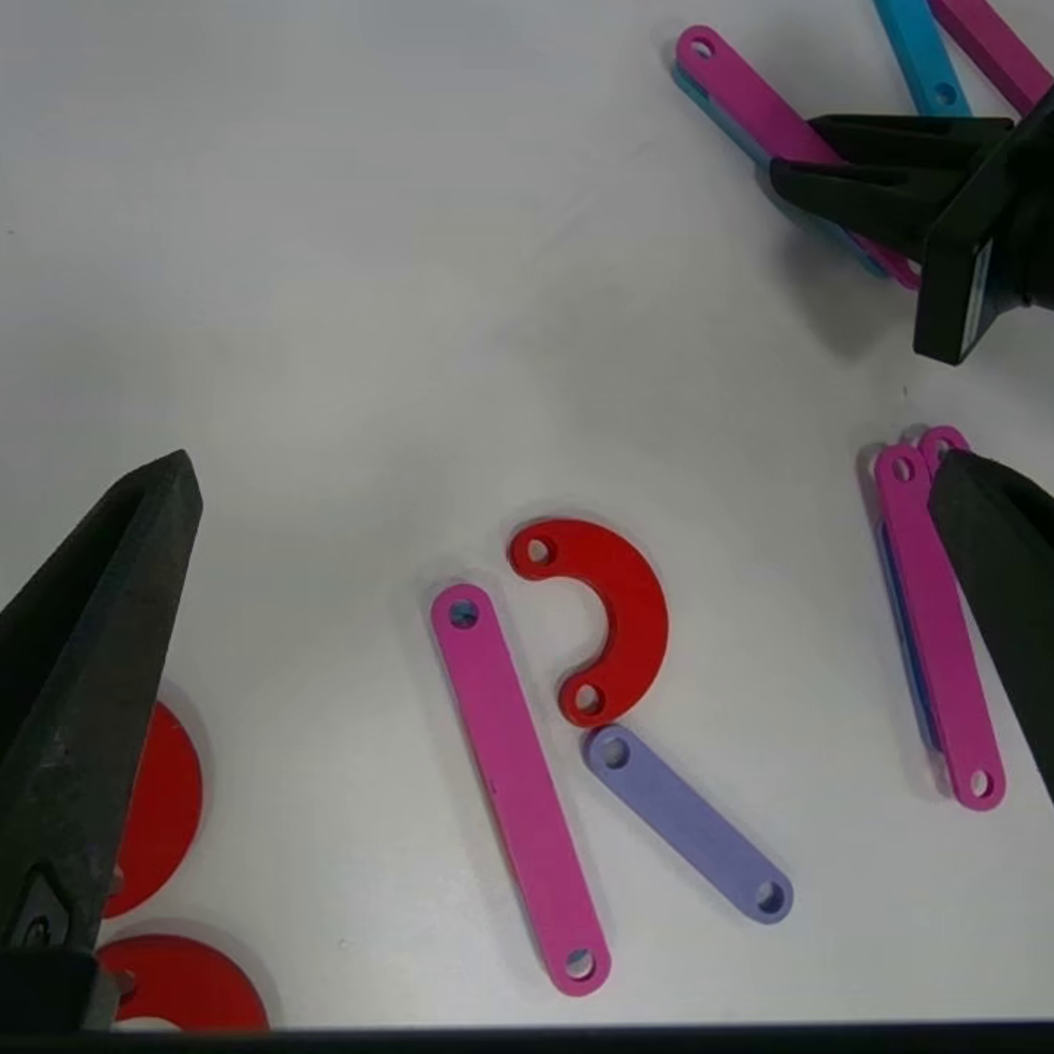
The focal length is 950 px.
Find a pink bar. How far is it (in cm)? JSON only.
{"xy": [485, 682], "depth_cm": 29.5}
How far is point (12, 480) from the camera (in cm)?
28.6
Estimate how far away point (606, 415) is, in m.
0.329
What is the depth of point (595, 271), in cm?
33.8
